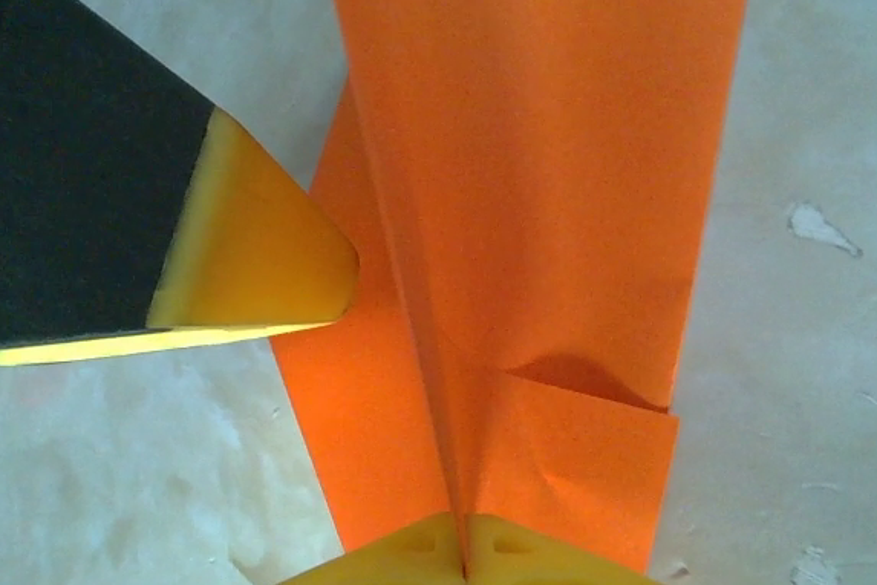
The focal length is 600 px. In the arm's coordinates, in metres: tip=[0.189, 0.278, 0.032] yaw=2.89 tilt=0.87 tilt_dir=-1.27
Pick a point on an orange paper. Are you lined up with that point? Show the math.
Orange paper: at (518, 163)
Going straight down, the gripper lands at: (529, 534)
Error right in the picture ≈ 0.004 m
Error up in the picture ≈ 0.071 m
Picture right, in the arm's axes = (cos(yaw), sin(yaw)) = (cos(2.89), sin(2.89)) = (-0.969, 0.249)
Picture up, in the arm's axes = (-sin(yaw), cos(yaw)) = (-0.249, -0.969)
Move = error right * picture right + error up * picture up = 0.004 * (-0.969, 0.249) + 0.071 * (-0.249, -0.969) = (-0.022, -0.068) m
Goal = tip + move = (0.189, 0.278) + (-0.022, -0.068) = (0.167, 0.210) m
Distance to move = sqrt((-0.022)^2 + (-0.068)^2) = 0.071 m
Lined up (within 0.02 m)? 0.071 >= 0.02, so no
